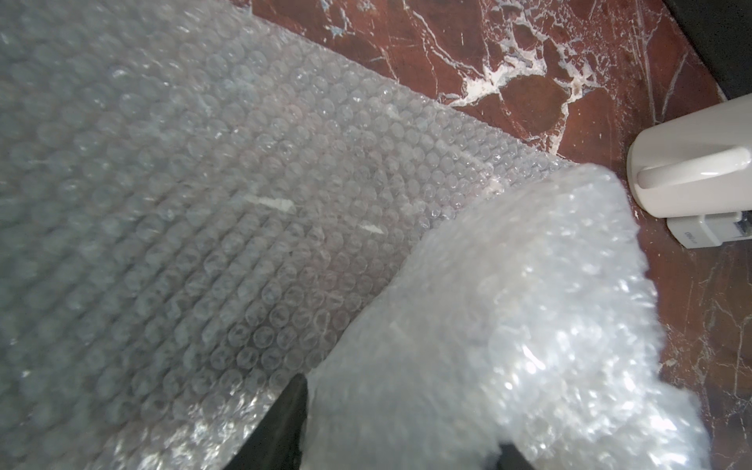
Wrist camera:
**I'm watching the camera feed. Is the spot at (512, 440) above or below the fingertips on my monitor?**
In the camera image, the spot at (512, 440) is below the fingertips.

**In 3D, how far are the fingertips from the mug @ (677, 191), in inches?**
Close to 11.7 in.

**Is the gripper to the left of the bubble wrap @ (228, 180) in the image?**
Nope.

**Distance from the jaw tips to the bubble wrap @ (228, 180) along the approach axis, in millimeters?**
About 58 mm.

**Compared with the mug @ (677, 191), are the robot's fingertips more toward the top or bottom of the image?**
The robot's fingertips are nearer the bottom of the image than the mug @ (677, 191).

